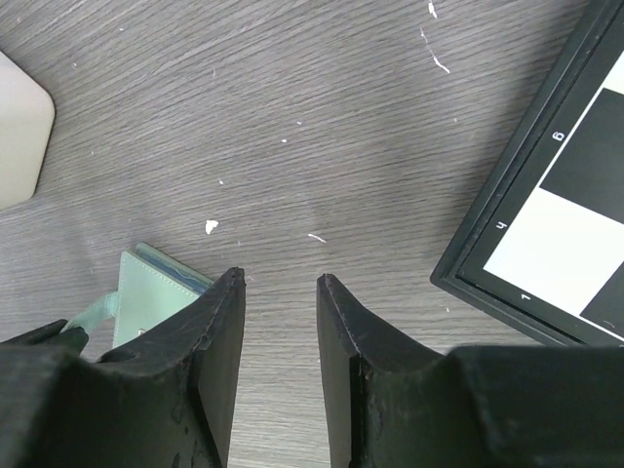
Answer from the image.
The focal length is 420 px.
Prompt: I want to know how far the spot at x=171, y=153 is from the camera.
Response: 23.7 cm

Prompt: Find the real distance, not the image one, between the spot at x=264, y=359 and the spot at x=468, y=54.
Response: 18.8 cm

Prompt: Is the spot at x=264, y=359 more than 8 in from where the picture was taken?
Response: Yes

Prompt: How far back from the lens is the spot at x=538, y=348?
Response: 3.6 cm

